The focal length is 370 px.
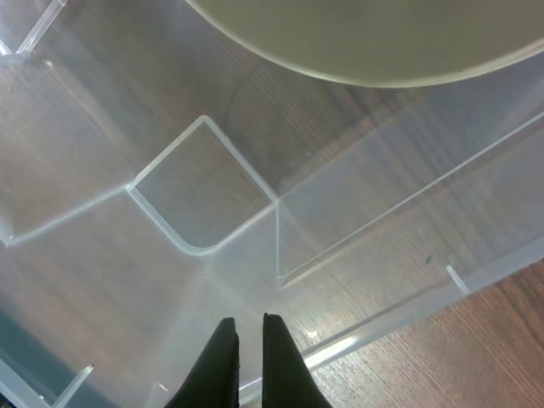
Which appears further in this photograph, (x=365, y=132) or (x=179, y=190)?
(x=179, y=190)

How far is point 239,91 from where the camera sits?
0.215 meters

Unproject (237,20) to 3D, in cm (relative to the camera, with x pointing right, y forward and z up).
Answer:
(-1.5, 15.1, 7.6)

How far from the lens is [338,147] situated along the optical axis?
0.220 m

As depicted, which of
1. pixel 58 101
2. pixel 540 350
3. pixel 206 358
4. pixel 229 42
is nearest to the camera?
pixel 206 358

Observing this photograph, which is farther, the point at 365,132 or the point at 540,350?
the point at 540,350

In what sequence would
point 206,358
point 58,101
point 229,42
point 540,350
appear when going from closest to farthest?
1. point 206,358
2. point 229,42
3. point 58,101
4. point 540,350

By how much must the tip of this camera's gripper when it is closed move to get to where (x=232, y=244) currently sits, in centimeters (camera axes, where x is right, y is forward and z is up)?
(-1.9, 15.4, 0.7)

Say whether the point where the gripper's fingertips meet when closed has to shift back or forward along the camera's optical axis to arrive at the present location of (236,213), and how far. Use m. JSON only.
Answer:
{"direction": "forward", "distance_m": 0.146}

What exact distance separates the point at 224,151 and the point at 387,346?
17.4 cm

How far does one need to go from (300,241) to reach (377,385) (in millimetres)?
127

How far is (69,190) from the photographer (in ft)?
0.815

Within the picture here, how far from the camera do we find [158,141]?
9.09 inches

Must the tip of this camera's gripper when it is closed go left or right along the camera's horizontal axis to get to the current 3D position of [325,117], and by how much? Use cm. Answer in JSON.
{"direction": "right", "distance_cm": 3.9}

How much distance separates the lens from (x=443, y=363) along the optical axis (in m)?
0.261

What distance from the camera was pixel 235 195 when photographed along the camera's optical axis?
0.237 meters

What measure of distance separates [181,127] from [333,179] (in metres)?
0.099

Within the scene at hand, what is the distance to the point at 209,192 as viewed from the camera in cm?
23.8

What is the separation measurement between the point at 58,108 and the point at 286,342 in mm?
229

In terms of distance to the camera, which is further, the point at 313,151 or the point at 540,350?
the point at 540,350

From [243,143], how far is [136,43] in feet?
0.285

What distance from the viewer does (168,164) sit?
0.772 ft

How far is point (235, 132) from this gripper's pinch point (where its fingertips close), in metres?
0.151

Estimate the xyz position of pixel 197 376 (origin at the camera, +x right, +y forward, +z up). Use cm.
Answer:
(-1.3, 6.4, -3.1)

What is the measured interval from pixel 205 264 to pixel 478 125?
0.610 feet

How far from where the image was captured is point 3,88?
0.755 feet

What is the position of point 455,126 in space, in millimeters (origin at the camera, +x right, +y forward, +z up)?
(99, 209, 42)
